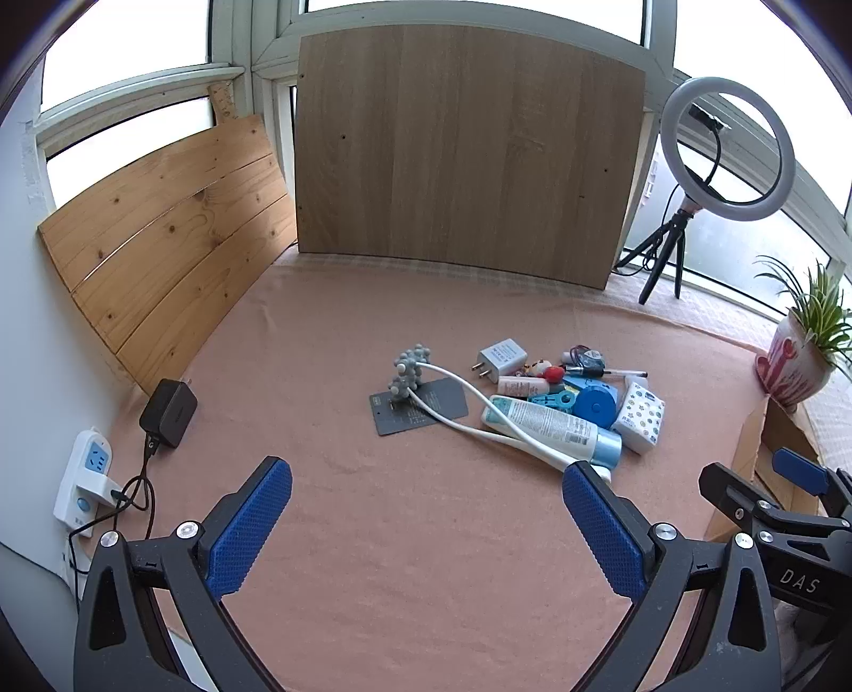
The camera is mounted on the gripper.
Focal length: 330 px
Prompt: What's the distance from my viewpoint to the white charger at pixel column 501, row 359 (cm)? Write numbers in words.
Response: Thirty-five centimetres

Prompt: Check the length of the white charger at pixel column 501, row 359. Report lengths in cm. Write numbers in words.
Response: Five centimetres

